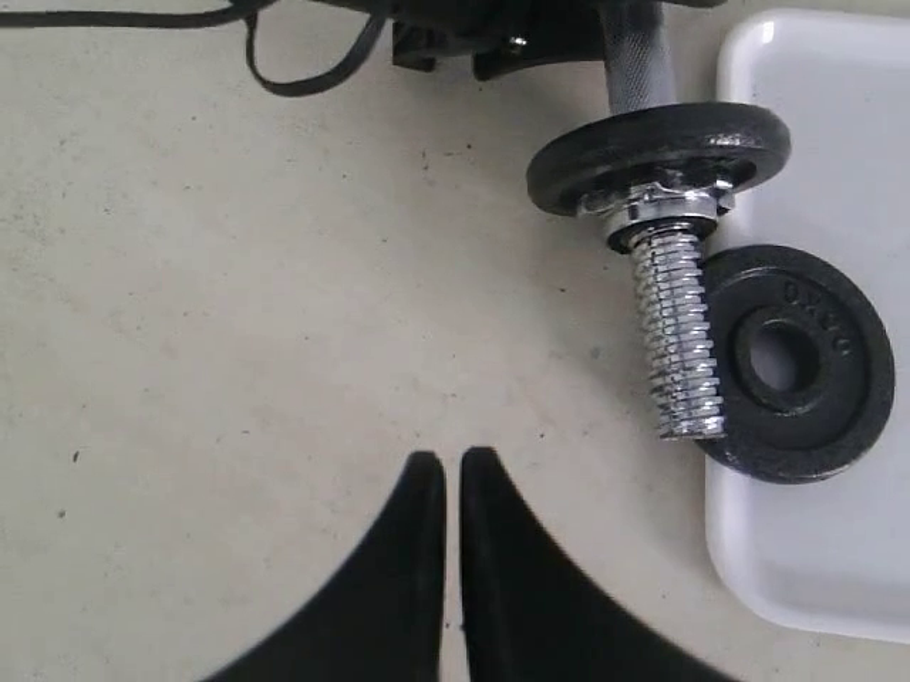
Distance between end-effector fingertips and the dumbbell bar seen at (x=681, y=343)?
(1) 72 millimetres (2) 131 millimetres
-> 2
How far away does the black plate seen at (x=842, y=405) sit from the point where this was shot?
(1) 583 millimetres (2) 123 millimetres (3) 268 millimetres
-> 3
How far forward, along the gripper's axis, is the tray seen at (x=825, y=561) from the tips of the jaws?
(1) 31 millimetres (2) 60 millimetres (3) 118 millimetres
-> 3
Does reaching the black plate seen at (x=842, y=405) mean moving the hand left or right?
(1) left (2) right
-> 2
Which way should I jog the tool to line it up with the tray seen at (x=825, y=561), left or right?
(1) left (2) right
-> 2
